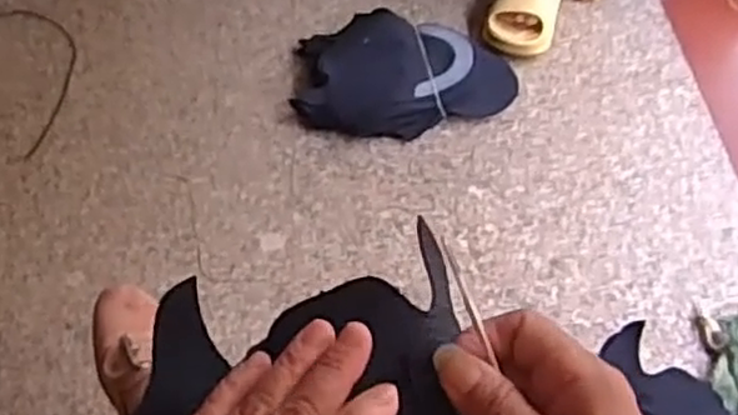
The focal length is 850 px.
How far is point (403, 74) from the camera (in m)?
1.204
